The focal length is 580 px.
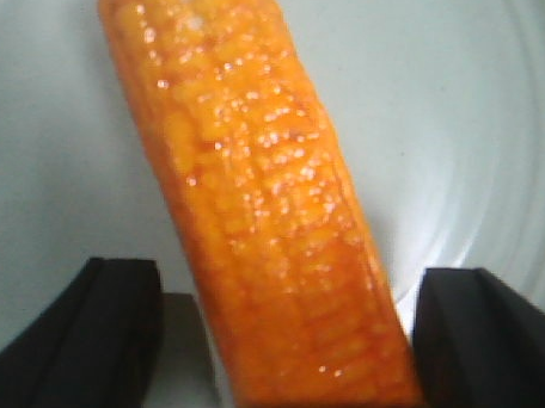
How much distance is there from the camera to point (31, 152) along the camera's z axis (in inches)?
5.43

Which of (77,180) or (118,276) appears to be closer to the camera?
(118,276)

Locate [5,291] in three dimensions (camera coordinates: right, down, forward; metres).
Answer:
(-0.061, 0.020, 0.139)

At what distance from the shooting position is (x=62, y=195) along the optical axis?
14.0 centimetres

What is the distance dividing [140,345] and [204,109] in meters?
0.042

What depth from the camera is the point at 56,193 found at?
0.139m

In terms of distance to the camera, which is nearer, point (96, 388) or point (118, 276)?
point (96, 388)

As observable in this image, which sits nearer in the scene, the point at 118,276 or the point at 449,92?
the point at 118,276

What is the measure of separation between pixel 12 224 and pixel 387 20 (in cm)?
10.3

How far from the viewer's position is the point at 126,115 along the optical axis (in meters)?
0.141

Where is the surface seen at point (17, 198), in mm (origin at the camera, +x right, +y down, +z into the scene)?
(-59, -1, 138)

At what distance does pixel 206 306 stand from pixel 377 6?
87 millimetres

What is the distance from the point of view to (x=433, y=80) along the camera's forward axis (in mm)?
148

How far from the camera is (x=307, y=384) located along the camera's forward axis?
0.106 m

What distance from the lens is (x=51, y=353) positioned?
0.277ft

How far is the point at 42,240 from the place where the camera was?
140mm

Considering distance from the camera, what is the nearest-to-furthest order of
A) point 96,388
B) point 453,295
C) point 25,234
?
point 96,388
point 453,295
point 25,234

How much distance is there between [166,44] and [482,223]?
92 millimetres

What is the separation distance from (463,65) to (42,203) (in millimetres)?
109

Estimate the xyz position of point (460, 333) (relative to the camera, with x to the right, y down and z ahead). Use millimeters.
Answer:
(29, 20, 90)

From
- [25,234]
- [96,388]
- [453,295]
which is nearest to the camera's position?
[96,388]

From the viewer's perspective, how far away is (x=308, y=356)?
0.347 feet
